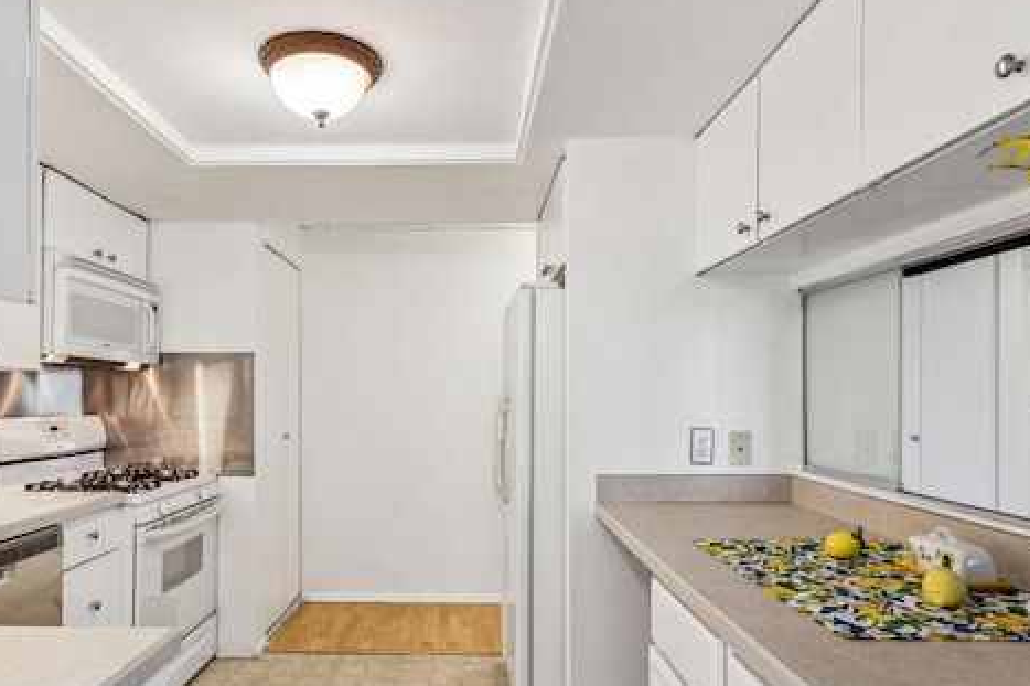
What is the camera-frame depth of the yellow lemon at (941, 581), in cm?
126.8
